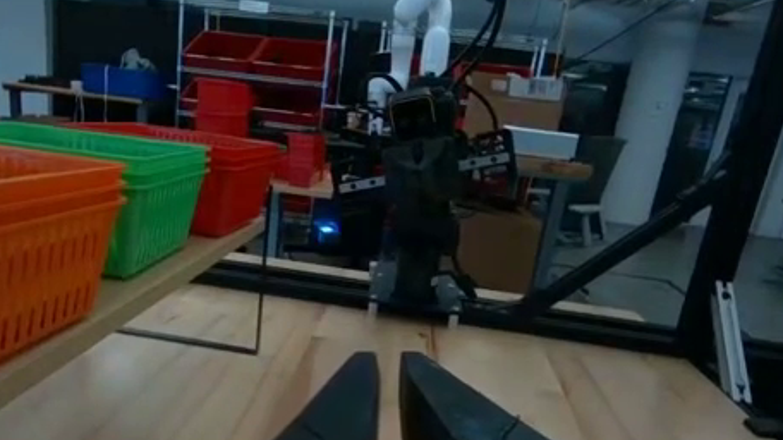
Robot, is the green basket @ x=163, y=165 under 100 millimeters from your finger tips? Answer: No
